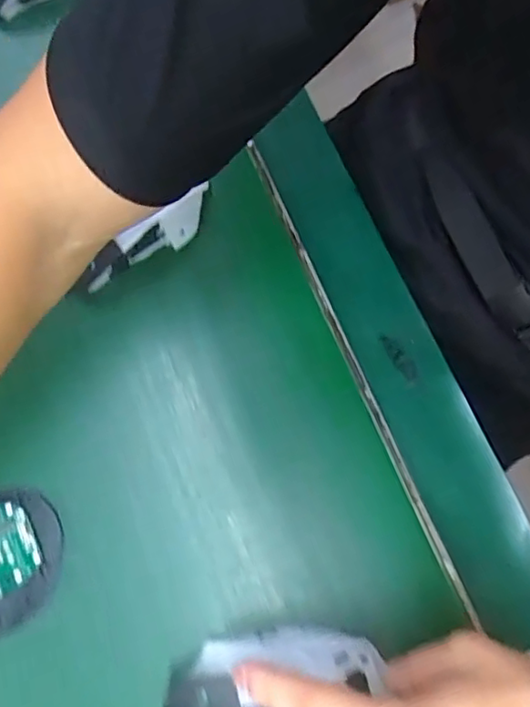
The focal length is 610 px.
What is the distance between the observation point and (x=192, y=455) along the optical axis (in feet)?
1.225

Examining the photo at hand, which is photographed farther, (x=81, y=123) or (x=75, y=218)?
(x=75, y=218)

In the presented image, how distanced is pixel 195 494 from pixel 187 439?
0.105ft

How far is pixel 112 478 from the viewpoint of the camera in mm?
370

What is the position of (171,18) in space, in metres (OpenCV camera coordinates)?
(-0.032, -0.115, 0.195)

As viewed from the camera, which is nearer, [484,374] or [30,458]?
[30,458]

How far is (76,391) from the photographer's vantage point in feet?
1.221

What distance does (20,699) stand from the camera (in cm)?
34.1

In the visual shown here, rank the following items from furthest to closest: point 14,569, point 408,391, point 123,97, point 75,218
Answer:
point 408,391 → point 14,569 → point 75,218 → point 123,97

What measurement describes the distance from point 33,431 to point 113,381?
5.5 centimetres

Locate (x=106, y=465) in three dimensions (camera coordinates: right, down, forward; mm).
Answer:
(-97, 66, 370)

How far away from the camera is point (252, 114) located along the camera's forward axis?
0.227 m

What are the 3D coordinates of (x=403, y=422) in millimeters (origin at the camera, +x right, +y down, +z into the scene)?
(82, 39, 382)

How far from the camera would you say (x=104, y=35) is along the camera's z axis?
202 mm

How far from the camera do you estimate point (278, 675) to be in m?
0.303

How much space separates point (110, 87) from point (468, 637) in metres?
0.278

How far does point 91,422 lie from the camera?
1.219 feet

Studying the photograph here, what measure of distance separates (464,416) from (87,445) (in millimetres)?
228

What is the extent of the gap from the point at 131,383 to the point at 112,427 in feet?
0.096

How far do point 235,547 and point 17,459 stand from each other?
0.136 meters

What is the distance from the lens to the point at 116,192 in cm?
22.3

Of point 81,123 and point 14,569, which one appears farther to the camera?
point 14,569

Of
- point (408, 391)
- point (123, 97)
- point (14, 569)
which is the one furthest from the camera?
point (408, 391)
